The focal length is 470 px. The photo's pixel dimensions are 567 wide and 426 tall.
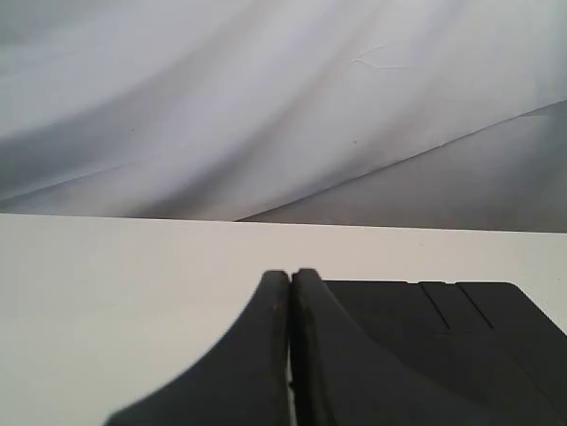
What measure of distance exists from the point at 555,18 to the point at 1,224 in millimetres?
993

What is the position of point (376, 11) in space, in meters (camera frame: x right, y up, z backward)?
(0.168, 0.366, -0.846)

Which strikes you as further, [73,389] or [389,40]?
[389,40]

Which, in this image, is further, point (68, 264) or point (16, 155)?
point (16, 155)

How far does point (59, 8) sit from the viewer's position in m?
0.814

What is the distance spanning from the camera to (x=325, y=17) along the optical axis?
33.20 inches

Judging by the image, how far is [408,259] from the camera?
637 mm

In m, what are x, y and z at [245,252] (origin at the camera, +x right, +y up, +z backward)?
(-0.052, -0.053, -0.636)

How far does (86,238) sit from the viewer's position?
0.653 metres

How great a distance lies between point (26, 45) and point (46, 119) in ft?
0.428

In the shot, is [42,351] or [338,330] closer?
[338,330]

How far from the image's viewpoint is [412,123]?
3.049 ft

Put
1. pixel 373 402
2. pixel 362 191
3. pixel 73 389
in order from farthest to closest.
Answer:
1. pixel 362 191
2. pixel 73 389
3. pixel 373 402

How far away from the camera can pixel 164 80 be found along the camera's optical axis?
0.865m

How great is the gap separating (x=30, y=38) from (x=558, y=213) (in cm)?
109.4

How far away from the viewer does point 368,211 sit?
99.6 centimetres

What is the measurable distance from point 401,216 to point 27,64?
0.776 meters

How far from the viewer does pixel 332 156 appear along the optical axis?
0.944m

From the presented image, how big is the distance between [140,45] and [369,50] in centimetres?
41.9

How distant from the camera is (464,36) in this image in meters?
0.871

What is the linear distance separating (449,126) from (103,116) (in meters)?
0.672

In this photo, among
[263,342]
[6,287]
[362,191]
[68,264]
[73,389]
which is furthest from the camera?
[362,191]

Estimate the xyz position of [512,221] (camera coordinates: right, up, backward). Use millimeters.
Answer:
(494, -18, -1020)
